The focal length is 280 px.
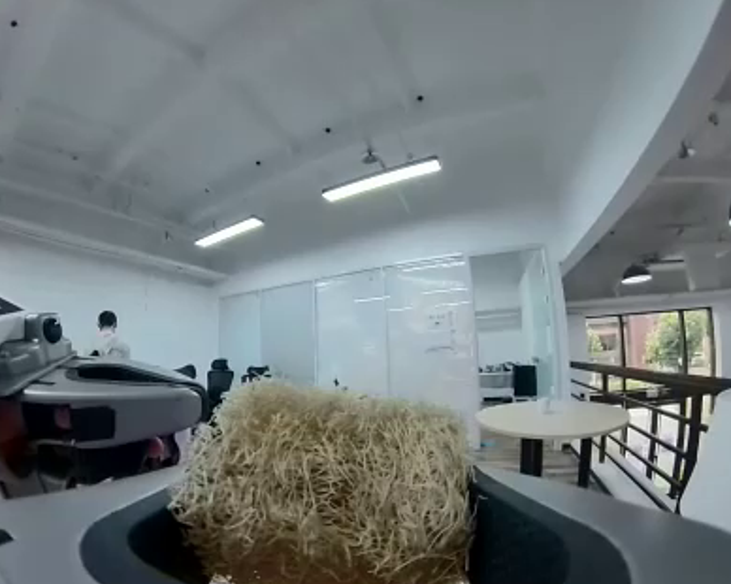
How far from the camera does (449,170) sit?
362.7 cm

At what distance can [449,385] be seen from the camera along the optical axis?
3.310 m

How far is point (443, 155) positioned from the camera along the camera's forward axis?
11.096ft

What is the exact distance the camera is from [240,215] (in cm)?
435.0

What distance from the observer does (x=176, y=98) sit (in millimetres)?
2319

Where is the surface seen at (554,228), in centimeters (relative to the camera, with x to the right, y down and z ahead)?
(226.5, -80.3, 312.1)

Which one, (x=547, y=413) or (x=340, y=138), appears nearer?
(x=547, y=413)

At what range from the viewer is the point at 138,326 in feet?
12.053

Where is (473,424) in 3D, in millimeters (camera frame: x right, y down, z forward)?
(1333, 1568, 3098)

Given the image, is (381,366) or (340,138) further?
(381,366)

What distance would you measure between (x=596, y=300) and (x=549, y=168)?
356.7 centimetres

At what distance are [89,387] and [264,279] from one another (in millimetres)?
4825

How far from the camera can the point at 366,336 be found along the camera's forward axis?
3823 millimetres

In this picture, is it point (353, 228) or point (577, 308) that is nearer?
point (353, 228)

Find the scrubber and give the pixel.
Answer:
[324, 486]

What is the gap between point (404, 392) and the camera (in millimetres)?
3476

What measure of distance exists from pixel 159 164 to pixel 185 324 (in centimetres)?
264.8

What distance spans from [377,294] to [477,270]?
1.444m
